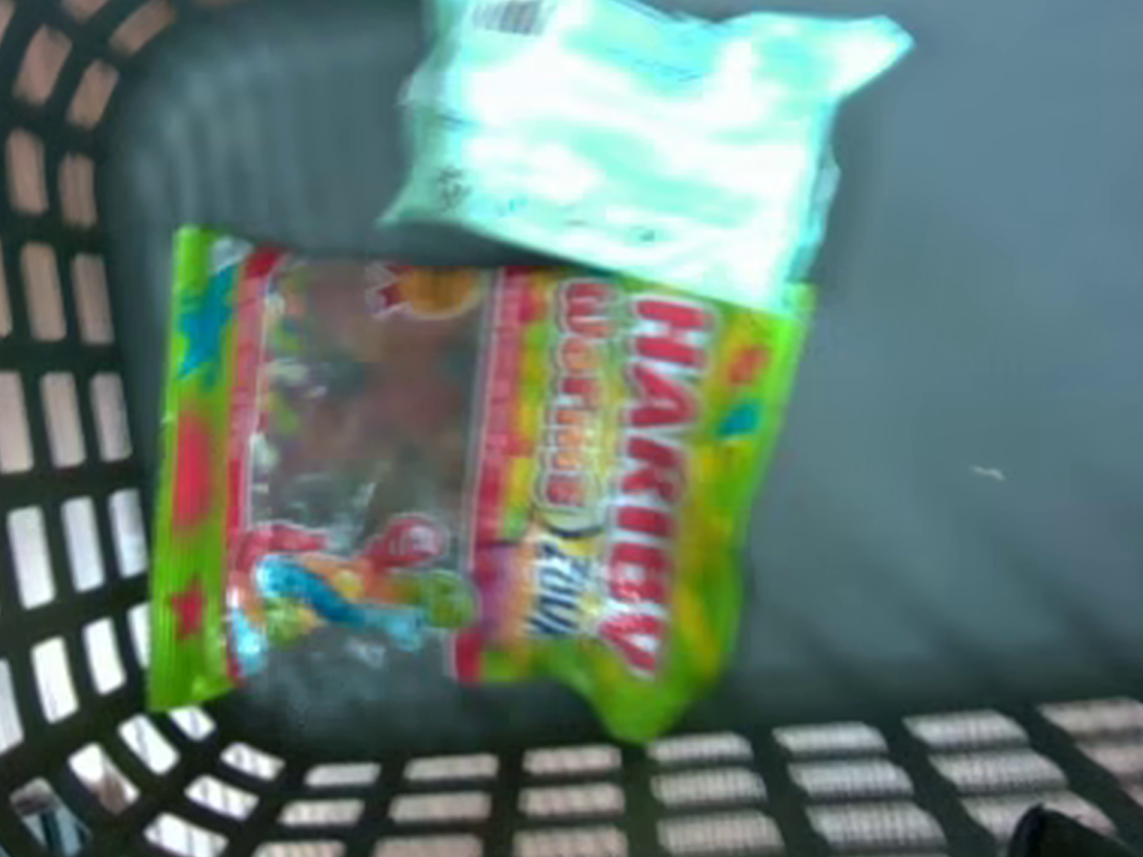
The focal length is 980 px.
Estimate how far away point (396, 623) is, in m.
0.291
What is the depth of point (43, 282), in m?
0.274
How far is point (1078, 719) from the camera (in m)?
0.274
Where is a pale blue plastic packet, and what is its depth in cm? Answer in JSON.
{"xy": [619, 125], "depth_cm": 27.4}
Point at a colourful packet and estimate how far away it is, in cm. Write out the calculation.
Pixel: (465, 454)
Edges: (163, 467), (742, 525)
Size in the image = sqrt((742 - 163)**2 + (525 - 467)**2) = 582 px
Real size ~ 17.4 cm
Distance from the camera = focal length * real size / size in the image = 980 * 17.4 / 582 = 29.3 cm
